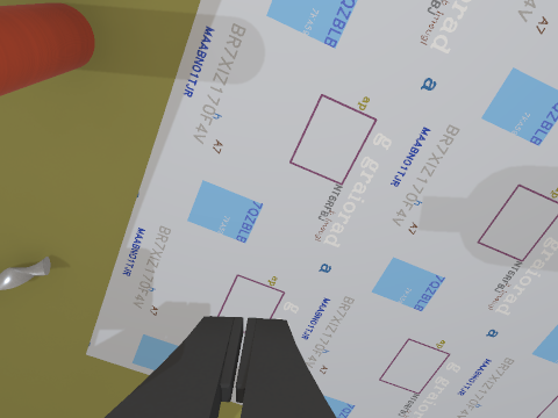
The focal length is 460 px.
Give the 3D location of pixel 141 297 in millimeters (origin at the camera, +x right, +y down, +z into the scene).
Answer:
(-59, 38, 200)

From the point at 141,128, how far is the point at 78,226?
0.051m

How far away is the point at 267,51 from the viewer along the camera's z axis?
0.504 ft

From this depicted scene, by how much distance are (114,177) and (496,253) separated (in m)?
0.153

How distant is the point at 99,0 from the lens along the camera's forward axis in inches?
5.90

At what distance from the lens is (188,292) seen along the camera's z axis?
0.198m

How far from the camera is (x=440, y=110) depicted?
159 mm

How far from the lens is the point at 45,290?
20.1 cm

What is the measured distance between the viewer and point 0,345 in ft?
0.708

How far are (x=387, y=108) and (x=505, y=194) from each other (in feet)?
0.188

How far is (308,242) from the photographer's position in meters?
0.184

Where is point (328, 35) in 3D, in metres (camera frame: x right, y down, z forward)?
(0.016, -0.057, 0.150)

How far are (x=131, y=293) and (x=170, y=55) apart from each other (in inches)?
3.98

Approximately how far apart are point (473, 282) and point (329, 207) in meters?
0.070

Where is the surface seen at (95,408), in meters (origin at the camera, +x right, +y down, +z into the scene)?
(-0.090, 0.098, 0.231)

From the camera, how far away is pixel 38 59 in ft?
0.401

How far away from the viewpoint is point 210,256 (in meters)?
0.189
